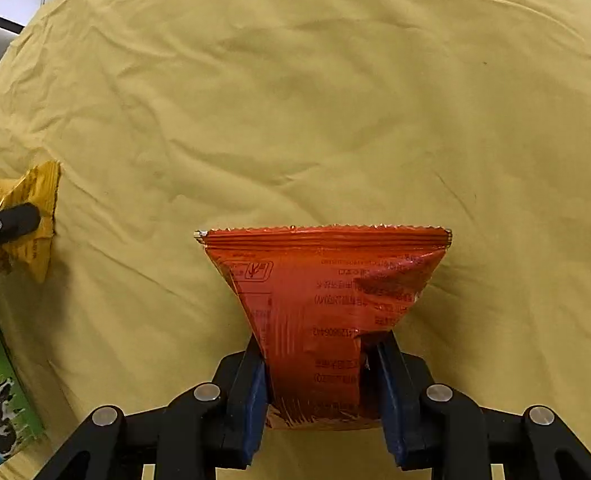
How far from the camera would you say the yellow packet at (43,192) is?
181 millimeters
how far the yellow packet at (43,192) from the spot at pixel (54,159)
22 millimeters
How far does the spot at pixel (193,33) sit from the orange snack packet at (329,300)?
147 millimeters
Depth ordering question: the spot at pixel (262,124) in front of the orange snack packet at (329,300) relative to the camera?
nope
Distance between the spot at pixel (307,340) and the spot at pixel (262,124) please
97 millimeters
